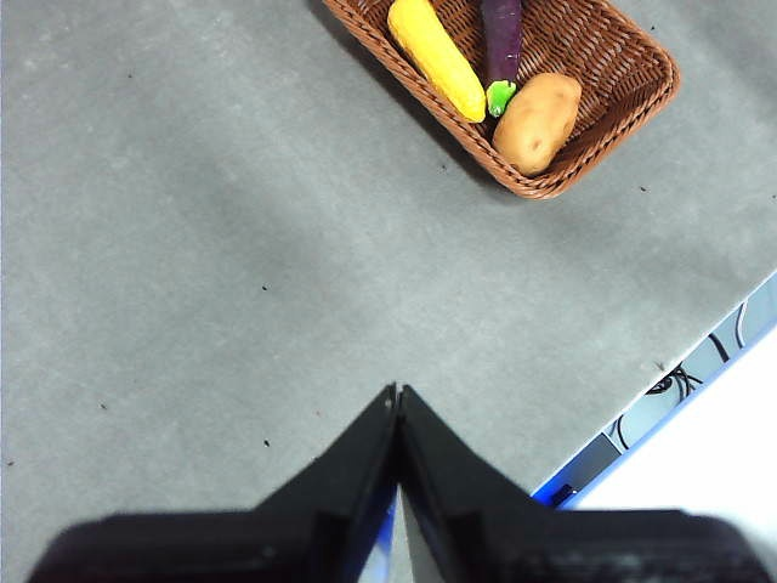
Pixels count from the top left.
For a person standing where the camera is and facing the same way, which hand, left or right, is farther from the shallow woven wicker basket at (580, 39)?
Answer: left
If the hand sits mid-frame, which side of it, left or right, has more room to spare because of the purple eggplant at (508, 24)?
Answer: left
